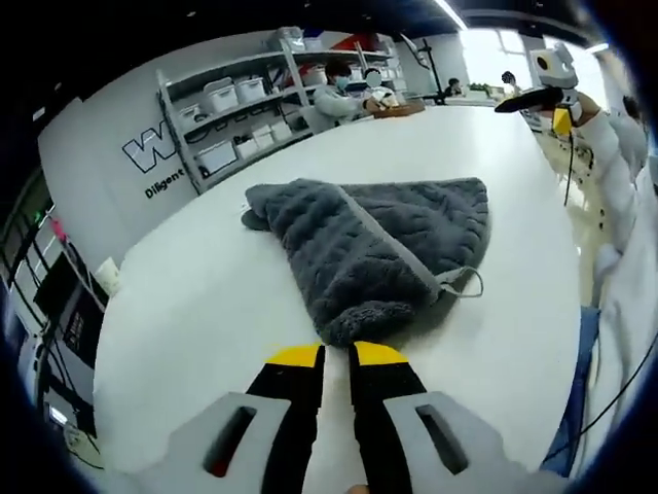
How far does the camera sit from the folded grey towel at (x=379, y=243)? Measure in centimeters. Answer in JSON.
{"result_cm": 16.4}
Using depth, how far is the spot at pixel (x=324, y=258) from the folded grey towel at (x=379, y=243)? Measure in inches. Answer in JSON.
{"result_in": 2.0}
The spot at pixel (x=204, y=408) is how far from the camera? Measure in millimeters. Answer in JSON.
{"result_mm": 119}
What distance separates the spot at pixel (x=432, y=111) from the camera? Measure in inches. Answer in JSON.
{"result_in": 44.7}
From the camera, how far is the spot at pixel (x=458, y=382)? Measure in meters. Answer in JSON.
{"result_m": 0.100}
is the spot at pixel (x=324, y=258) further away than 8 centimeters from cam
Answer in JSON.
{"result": true}
